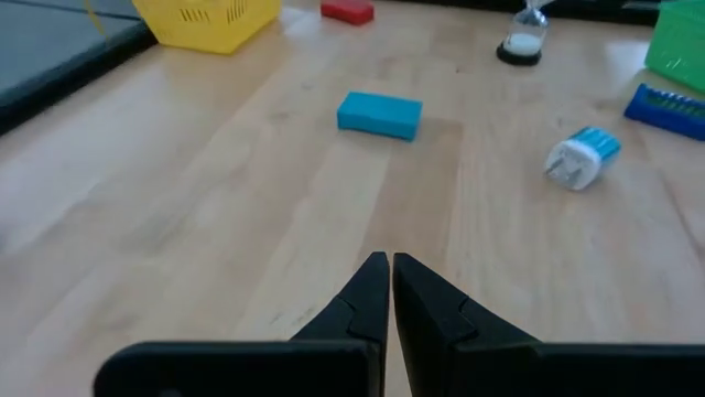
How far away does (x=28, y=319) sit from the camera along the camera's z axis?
6.88 inches

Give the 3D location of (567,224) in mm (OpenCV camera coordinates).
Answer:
(131, 14, 219)

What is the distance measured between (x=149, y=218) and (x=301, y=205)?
0.309ft

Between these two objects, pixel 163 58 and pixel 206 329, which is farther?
pixel 163 58

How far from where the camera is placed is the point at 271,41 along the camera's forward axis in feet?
1.333

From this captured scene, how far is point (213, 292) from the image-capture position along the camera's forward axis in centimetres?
18.6

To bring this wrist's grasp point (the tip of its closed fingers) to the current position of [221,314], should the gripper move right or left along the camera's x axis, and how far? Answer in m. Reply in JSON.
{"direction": "left", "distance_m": 0.077}

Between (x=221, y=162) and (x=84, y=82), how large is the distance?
195 mm

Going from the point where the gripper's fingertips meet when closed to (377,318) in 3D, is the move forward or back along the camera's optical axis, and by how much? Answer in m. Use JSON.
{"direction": "back", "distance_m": 0.043}

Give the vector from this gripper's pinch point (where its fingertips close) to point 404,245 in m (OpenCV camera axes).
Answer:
(0.019, 0.006, 0.098)

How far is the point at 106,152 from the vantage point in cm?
26.5

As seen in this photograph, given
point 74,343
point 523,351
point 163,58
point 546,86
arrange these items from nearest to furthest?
1. point 523,351
2. point 74,343
3. point 546,86
4. point 163,58

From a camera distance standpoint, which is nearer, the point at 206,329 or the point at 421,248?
the point at 206,329

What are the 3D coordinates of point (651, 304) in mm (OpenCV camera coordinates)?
(152, 53, 181)

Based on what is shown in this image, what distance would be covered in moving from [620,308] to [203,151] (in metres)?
0.280

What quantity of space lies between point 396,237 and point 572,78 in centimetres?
27.3

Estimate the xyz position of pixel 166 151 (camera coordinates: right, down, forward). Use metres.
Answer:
(-0.142, -0.038, 0.267)

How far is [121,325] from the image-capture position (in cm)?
17.3

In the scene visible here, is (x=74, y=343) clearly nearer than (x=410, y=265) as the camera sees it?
No

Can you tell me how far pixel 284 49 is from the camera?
1.281ft

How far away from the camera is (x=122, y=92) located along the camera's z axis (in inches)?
12.87

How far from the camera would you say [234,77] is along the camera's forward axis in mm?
346

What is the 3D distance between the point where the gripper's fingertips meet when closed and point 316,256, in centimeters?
9.8

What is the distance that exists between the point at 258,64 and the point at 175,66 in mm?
84

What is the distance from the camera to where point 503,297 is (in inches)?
7.27

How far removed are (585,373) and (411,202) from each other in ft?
0.646

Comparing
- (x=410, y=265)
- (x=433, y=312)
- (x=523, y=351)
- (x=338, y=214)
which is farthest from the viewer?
(x=338, y=214)
